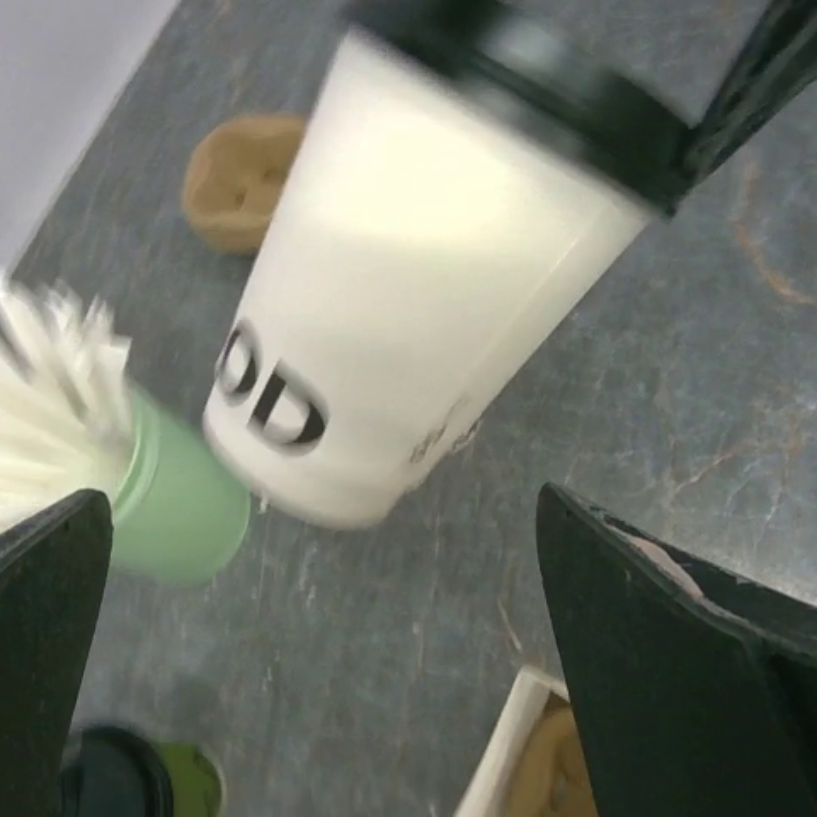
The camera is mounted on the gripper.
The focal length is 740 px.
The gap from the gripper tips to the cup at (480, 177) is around 0.070 m.
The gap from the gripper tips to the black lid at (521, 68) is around 0.088 m.
